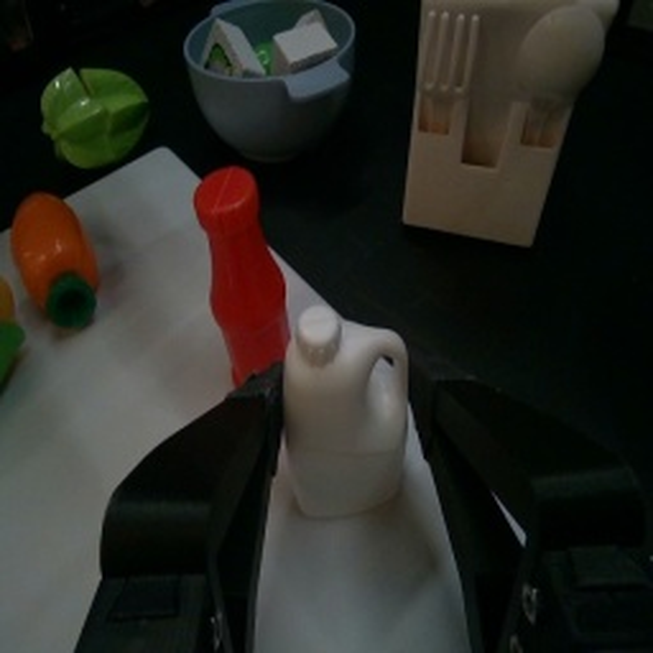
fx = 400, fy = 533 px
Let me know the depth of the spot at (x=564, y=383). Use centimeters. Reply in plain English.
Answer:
Roughly 17 centimeters from the viewpoint.
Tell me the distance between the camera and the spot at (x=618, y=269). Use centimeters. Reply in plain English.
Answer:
Estimated at 21 centimeters.
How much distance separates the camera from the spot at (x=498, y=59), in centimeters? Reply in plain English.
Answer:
Maybe 17 centimeters.
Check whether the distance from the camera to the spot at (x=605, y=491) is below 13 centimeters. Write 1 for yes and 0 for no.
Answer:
1
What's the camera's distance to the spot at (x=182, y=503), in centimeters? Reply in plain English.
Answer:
That's 7 centimeters.
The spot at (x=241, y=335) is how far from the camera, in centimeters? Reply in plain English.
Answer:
15 centimeters from the camera.
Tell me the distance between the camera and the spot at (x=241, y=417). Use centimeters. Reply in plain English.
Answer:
Roughly 10 centimeters.
